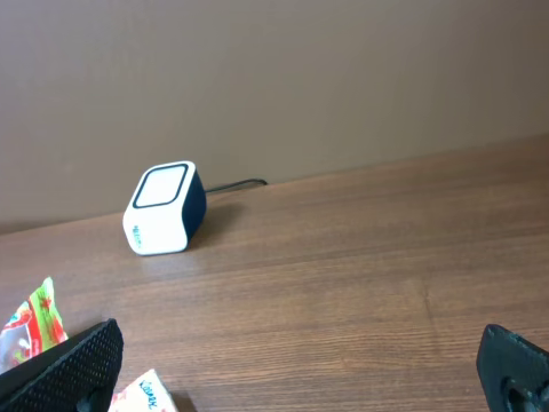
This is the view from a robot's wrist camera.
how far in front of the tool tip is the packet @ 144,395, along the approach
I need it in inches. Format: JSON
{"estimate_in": 4}
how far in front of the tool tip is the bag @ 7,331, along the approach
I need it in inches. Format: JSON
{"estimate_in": 7}
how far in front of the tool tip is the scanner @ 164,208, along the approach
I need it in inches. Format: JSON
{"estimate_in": 14}
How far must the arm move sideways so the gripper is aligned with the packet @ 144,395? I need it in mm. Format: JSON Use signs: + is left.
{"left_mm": 113}
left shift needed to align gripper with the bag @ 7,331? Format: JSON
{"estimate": true}
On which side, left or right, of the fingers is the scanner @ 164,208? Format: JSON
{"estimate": "left"}
